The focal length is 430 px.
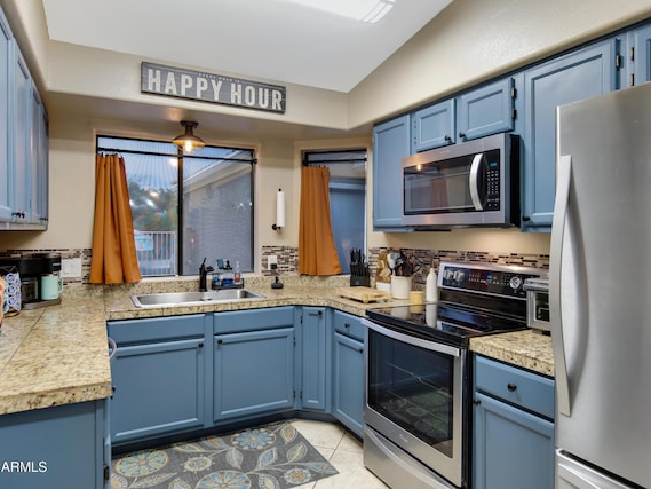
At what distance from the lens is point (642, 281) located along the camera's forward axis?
1.09 meters

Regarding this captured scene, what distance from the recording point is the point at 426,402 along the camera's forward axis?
2.04m

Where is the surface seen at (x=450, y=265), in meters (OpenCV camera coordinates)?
(0.78, 0.13, 2.64)

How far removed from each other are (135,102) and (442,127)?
6.14 ft

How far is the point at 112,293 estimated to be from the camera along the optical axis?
306 centimetres

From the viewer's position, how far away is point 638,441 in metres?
1.10

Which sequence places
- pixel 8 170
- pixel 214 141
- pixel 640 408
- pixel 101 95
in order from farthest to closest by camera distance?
pixel 214 141, pixel 101 95, pixel 8 170, pixel 640 408

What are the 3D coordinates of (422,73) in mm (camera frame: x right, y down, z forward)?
(595, -1041, 2601)

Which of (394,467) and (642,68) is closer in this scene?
(642,68)

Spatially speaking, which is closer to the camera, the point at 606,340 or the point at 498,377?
the point at 606,340

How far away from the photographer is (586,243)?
1.21m

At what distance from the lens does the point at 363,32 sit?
2.62 meters

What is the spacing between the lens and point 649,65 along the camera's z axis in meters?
1.57

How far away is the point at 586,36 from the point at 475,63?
0.58 m

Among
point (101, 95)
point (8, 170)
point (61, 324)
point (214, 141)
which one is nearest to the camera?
point (8, 170)

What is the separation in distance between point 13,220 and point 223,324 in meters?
1.37

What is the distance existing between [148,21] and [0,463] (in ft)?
7.25

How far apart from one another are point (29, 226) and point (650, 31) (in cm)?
283

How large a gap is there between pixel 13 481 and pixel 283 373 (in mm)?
1881

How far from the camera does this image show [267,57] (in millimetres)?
2787

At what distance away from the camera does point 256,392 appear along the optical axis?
287 cm

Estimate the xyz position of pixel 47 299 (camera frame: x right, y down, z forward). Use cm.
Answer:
(-167, 33, 259)

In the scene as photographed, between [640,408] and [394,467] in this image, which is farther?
[394,467]
